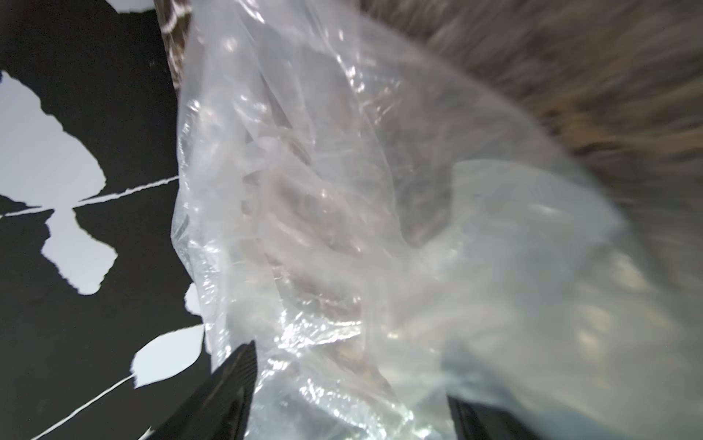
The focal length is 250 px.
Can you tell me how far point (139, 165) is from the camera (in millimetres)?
277

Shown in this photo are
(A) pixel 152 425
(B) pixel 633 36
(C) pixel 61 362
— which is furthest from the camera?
(A) pixel 152 425

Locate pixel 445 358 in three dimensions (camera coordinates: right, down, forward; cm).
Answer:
(5.3, 7.1, 12.9)

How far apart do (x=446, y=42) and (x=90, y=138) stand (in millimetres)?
327

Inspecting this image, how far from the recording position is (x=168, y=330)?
0.34m

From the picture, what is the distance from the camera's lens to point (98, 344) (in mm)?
278

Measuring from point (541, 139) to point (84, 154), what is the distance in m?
0.36

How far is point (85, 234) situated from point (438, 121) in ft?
1.14

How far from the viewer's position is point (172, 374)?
1.168 ft

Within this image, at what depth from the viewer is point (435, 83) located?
9.9 centimetres

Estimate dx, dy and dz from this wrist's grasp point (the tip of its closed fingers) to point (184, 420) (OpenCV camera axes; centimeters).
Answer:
(-4.0, -0.2, -3.4)

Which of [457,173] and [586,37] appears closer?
[586,37]

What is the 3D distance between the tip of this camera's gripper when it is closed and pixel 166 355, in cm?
37.7

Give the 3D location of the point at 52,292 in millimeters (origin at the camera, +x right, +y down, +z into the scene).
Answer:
(-288, 73, 242)

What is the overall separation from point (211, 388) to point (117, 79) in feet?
1.03

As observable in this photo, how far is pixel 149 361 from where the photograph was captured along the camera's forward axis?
0.33 m

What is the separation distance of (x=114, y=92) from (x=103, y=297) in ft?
0.68

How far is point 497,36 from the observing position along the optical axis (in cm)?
8.3

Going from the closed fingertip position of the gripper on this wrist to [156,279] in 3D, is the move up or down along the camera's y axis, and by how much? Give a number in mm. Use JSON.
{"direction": "down", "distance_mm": 28}

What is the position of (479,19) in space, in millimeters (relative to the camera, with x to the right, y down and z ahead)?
(46, -62, 85)

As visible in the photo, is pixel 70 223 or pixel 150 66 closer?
pixel 70 223

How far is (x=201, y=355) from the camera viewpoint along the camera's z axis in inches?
15.25

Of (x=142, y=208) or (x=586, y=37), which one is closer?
(x=586, y=37)

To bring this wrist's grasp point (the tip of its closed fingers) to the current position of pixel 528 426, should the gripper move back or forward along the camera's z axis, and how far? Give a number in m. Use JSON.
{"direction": "back", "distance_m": 0.037}

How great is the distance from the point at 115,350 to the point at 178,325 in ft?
0.22

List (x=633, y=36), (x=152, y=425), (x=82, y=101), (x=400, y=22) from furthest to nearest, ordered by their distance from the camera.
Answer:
(x=152, y=425) > (x=82, y=101) > (x=400, y=22) > (x=633, y=36)

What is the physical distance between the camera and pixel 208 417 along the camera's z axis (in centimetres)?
6.5
